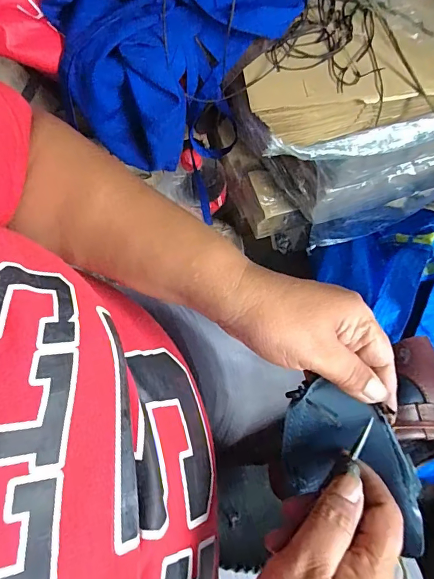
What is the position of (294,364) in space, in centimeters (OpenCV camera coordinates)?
(4.4, 4.2, 25.4)

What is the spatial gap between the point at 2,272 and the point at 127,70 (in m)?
0.285

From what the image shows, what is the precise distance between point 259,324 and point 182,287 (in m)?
0.055

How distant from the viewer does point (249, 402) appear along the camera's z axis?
1.299 feet

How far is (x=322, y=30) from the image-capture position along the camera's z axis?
1.436 ft

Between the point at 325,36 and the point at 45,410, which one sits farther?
the point at 325,36

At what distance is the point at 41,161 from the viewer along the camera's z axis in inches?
10.43

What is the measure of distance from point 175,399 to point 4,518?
0.144m

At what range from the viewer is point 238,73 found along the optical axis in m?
0.432

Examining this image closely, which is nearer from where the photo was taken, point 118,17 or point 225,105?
point 118,17

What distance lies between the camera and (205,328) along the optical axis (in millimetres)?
409

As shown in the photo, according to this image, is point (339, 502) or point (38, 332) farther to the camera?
point (339, 502)

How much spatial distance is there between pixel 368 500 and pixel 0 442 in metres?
0.210

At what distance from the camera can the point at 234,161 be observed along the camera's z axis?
26.83 inches

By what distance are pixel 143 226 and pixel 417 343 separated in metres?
0.256

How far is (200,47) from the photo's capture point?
41.1 centimetres

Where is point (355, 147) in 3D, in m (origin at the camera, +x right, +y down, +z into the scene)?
(0.154, -0.160, 0.459)

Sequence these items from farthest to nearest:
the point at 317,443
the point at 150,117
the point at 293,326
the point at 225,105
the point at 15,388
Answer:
1. the point at 225,105
2. the point at 150,117
3. the point at 317,443
4. the point at 293,326
5. the point at 15,388

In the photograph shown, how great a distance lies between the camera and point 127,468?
0.202 meters

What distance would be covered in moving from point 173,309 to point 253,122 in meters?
0.219

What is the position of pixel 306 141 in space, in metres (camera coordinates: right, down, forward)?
(0.099, -0.166, 0.455)

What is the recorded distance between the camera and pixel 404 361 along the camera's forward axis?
1.194ft

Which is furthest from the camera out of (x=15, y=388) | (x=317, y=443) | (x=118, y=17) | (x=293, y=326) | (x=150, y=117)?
(x=150, y=117)
